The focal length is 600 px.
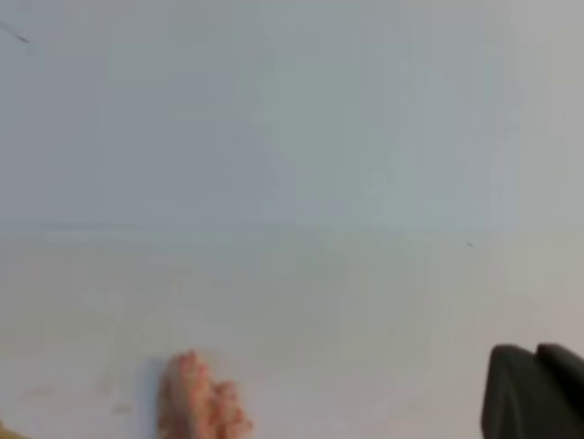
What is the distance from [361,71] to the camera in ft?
1.832

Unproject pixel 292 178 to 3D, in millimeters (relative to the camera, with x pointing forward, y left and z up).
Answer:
(610, 0, 42)

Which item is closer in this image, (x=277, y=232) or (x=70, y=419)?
(x=70, y=419)

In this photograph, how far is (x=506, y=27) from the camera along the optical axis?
54.9 cm

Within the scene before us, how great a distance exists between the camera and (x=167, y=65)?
54.3 cm

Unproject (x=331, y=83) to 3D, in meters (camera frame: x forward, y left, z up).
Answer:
(0.561, -0.037, 0.126)

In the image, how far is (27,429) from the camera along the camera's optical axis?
419 mm

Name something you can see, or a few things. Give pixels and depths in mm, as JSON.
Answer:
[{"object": "rag", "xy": [199, 412], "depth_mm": 428}]

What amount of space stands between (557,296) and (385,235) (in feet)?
0.580

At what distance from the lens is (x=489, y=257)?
2.047ft

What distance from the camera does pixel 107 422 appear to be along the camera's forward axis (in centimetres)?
43.0

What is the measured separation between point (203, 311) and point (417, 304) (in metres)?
0.198

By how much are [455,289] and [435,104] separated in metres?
0.179

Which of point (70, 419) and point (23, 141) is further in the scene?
point (23, 141)

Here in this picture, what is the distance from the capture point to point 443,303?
1.845 ft

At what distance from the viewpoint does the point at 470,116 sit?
591 millimetres

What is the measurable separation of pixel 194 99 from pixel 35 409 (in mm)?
296
